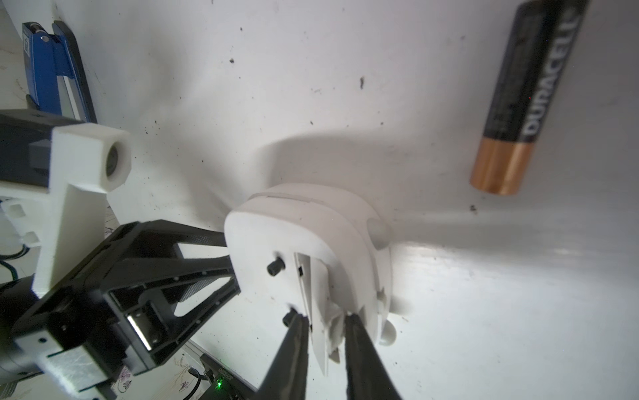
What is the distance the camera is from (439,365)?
0.418ft

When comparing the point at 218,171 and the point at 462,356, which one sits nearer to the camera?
the point at 462,356

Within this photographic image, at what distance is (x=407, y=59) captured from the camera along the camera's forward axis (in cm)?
8.5

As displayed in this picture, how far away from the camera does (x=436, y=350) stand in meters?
0.12

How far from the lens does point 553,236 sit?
0.08 m

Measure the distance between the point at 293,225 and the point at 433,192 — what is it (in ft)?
0.20

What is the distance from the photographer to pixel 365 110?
0.10 m

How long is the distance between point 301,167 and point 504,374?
139mm

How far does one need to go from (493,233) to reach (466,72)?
0.189 ft

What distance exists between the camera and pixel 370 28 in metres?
0.09

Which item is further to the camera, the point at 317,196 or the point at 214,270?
the point at 214,270

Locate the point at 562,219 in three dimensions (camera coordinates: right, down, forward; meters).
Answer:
(0.082, 0.007, 0.076)

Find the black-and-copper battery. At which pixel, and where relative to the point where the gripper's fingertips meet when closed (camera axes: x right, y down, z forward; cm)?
(528, 100), offset (5.5, -7.5, -3.5)

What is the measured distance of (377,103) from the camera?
0.10 metres

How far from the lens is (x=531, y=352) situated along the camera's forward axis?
3.80 inches

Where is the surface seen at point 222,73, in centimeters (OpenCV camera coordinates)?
(-6.1, -7.2, 13.8)

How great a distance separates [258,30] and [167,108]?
128mm

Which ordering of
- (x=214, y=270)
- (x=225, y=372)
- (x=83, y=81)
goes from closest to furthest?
(x=214, y=270)
(x=83, y=81)
(x=225, y=372)
